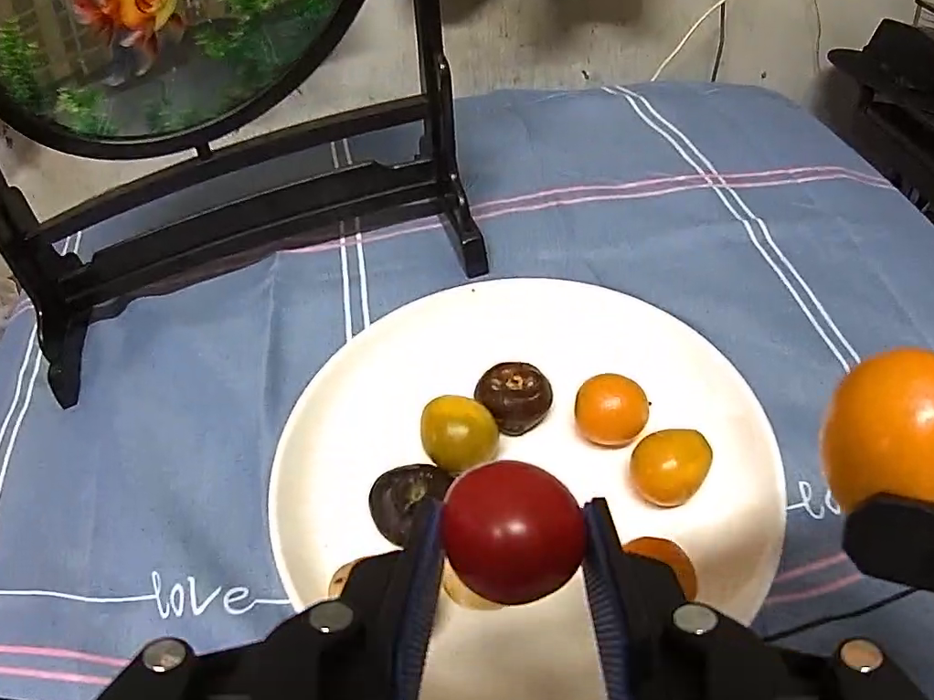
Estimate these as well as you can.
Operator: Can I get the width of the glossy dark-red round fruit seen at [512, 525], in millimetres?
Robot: I'd say 29 millimetres.
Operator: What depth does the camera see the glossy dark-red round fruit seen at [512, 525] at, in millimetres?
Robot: Maybe 106 millimetres.
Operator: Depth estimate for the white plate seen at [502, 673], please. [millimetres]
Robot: Maybe 223 millimetres.
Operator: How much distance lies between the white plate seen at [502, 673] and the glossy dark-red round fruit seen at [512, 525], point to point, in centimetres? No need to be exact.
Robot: Roughly 16 centimetres.
